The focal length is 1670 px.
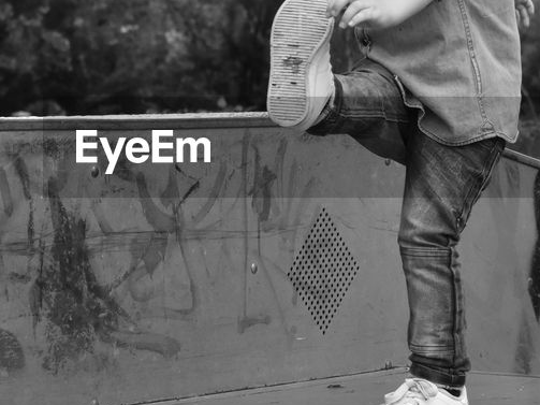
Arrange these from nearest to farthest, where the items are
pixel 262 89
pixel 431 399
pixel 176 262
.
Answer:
pixel 431 399
pixel 176 262
pixel 262 89

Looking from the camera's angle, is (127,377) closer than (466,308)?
Yes

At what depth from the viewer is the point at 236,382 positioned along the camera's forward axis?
5.58 meters

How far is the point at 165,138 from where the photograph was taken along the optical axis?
17.9ft

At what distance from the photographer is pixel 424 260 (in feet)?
15.3

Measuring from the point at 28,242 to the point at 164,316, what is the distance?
22.3 inches

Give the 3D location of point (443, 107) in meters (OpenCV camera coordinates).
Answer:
(0.48, -0.26, 4.60)

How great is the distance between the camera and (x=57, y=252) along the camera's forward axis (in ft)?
16.9

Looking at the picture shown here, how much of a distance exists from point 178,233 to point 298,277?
0.57m

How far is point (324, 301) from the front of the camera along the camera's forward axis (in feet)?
19.5

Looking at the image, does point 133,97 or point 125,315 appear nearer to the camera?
point 125,315

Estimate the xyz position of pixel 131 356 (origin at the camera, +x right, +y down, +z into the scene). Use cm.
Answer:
(-44, 49, 530)

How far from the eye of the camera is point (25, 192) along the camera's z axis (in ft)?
16.7

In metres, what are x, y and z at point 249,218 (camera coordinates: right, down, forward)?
(-0.07, 0.06, 5.73)

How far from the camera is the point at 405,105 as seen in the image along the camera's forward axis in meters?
4.65

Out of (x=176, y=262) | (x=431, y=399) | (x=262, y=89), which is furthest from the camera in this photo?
(x=262, y=89)

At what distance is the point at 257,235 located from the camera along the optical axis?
575cm

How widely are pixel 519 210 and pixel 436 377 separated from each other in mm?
2046

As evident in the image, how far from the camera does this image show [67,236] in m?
5.19

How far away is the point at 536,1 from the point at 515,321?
1716 cm

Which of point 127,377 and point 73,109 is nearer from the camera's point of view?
point 127,377

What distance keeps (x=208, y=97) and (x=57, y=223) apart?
18989mm

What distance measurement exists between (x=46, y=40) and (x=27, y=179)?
20.0 m
